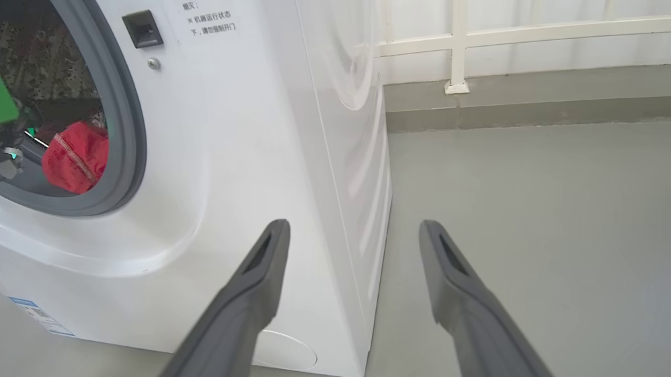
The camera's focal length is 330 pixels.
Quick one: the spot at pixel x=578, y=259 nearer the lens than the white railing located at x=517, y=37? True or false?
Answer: true
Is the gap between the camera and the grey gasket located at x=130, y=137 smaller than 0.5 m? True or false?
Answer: true
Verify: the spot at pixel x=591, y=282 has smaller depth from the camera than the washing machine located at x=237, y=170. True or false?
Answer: false
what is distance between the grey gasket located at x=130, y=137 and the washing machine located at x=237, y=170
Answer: 0.101 m
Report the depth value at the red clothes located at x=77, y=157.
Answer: 0.380 m
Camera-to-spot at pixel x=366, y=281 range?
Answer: 0.417 m
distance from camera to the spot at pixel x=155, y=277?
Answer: 0.350 m
